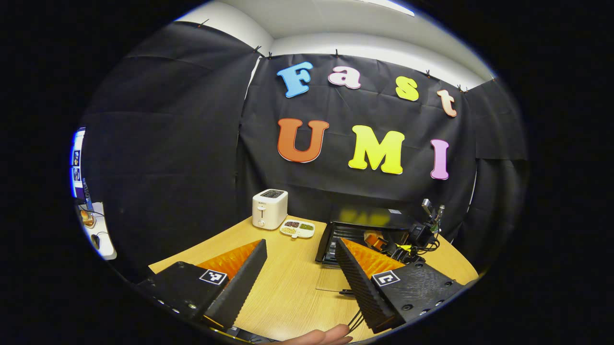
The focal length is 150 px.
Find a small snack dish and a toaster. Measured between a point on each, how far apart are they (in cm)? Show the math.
Small snack dish: at (297, 228), depth ≈ 60.8 cm
Toaster: at (270, 208), depth ≈ 56.4 cm
Offset in the image plane ≈ 14.8 cm
Depth offset = 60.8 − 56.4 = 4.4 cm
Total distance = √(offset in the image plane² + depth offset²) = √(14.8² + 4.4²) = 15.4 cm
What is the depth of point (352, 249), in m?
0.12
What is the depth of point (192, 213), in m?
0.66
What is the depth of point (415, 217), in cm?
72.3
